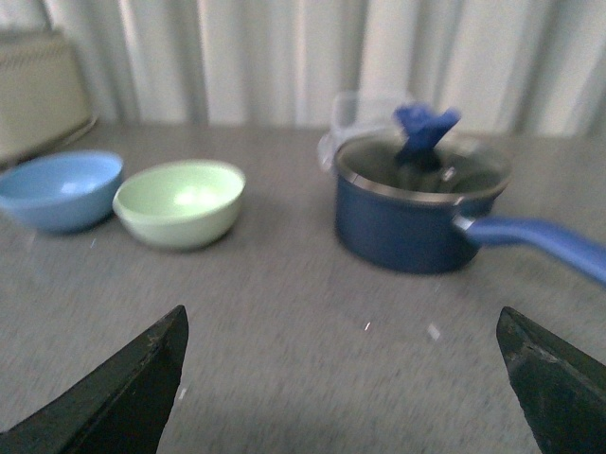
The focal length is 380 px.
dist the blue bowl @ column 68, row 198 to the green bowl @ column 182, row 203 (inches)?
4.7
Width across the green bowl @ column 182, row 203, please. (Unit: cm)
12.6
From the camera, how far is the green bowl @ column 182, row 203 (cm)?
45.8
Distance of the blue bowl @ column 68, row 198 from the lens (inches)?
15.3
